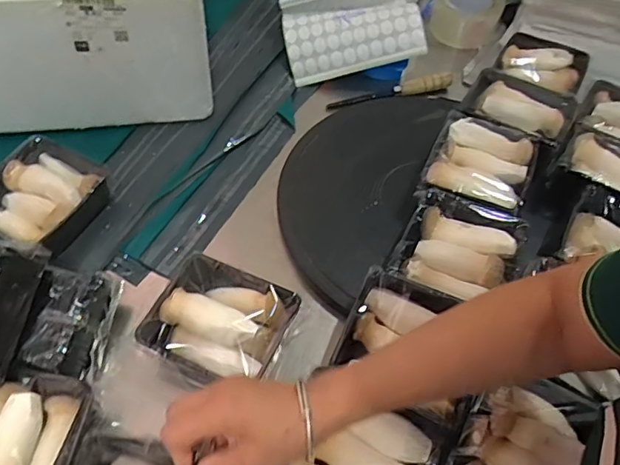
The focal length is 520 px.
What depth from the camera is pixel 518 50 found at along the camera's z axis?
0.815 metres

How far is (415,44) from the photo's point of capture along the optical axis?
802mm

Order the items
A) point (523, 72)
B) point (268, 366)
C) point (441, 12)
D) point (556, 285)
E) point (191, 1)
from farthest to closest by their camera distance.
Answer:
point (441, 12) > point (523, 72) > point (191, 1) > point (268, 366) > point (556, 285)

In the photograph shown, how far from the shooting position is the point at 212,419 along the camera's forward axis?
386 millimetres

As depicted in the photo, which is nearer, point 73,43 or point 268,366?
point 268,366

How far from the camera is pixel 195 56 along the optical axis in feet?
2.224

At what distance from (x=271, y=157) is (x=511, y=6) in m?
0.478

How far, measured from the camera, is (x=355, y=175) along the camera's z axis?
0.703 meters

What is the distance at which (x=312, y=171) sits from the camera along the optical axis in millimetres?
696

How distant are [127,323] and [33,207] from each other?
185 mm

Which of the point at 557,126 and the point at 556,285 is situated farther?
the point at 557,126

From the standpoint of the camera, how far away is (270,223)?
68.5 centimetres

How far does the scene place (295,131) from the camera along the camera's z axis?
31.48 inches

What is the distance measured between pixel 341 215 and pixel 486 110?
249 mm

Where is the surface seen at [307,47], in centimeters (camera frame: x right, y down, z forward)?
(-0.4, -29.4, 82.9)

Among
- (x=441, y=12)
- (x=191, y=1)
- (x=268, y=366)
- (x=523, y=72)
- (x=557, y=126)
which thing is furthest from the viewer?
(x=441, y=12)

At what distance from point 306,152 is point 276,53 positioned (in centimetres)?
22.5

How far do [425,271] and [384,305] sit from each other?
0.208ft

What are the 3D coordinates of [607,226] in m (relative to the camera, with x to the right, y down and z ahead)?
(0.349, -0.007, 0.615)

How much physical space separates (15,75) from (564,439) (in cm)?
74.0

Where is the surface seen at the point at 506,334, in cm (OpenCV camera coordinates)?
(15.0, 7.8, 40.0)

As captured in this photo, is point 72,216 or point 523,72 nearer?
point 72,216

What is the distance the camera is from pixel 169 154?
74.0 cm
